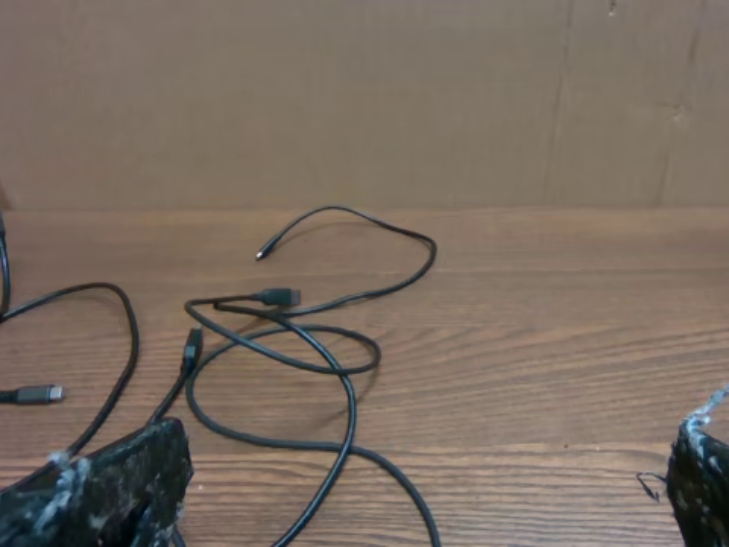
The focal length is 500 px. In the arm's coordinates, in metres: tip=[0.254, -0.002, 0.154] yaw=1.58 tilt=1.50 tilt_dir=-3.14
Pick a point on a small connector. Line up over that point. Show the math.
Small connector: pixel (34, 394)
Where the gripper would land: below the image
Error right in the image ≈ -0.267 m
Error up in the image ≈ 0.176 m
Image right, in the arm's axes = (cos(yaw), sin(yaw)) = (cos(1.58), sin(1.58)) = (-0.009, 1.000)
Image up, in the arm's axes = (-sin(yaw), cos(yaw)) = (-1.000, -0.009)
Move = error right × image right + error up × image up = -0.267 × (-0.009, 1.000) + 0.176 × (-1.000, -0.009) = (-0.174, -0.269) m
Goal = tip + move = (0.254, -0.002) + (-0.174, -0.269) = (0.080, -0.271) m
Length of the move = √((-0.174)² + (-0.269)²) = 0.320 m
Lined up before moving (within 0.02 m)? 0.320 ≥ 0.02, so no
